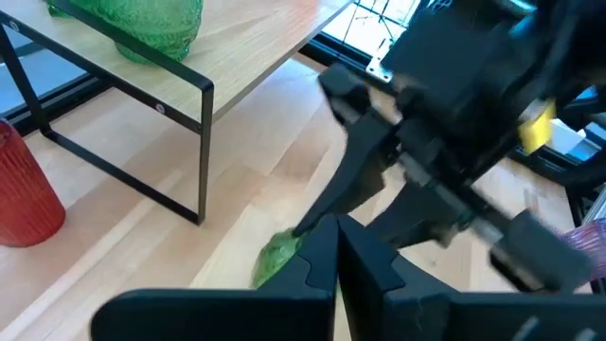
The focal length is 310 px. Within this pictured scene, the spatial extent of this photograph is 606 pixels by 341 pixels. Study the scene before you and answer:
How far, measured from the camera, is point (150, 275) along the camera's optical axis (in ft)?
0.909

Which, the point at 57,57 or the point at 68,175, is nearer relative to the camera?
the point at 68,175

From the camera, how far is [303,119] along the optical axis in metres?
0.471

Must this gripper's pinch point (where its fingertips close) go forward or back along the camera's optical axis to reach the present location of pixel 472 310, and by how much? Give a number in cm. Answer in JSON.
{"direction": "back", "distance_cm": 7.5}

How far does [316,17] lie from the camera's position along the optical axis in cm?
36.6

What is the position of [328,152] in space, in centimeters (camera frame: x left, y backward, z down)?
(-3.2, -44.4, -3.1)

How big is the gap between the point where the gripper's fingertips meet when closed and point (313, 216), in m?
0.078

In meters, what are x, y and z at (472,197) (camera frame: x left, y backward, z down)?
(-0.087, -0.159, 0.012)

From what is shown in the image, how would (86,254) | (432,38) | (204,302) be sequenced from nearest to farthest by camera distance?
(204,302)
(432,38)
(86,254)

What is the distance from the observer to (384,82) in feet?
1.900

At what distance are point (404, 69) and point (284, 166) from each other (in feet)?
0.917

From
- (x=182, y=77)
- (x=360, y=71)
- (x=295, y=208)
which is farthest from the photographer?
(x=360, y=71)

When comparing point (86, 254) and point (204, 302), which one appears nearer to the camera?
point (204, 302)

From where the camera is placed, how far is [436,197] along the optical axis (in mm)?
161

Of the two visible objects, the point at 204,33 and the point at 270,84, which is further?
the point at 270,84

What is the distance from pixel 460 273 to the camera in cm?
37.9

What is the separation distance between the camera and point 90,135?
0.347m

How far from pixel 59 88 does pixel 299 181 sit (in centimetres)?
30.4

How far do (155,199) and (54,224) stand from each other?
86 mm

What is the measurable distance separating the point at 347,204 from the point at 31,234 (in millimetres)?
265

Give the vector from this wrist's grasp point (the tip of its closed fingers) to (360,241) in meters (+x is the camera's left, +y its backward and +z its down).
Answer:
(-0.005, 0.027, -0.001)

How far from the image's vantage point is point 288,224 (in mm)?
352

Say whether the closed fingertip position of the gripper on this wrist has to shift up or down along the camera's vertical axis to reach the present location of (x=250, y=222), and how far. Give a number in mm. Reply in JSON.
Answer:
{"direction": "down", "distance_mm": 35}

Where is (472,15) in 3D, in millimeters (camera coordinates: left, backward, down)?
(-65, -119, -62)

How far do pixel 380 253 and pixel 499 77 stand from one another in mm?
86

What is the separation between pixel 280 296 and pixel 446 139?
0.514ft

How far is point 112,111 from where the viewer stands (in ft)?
1.237
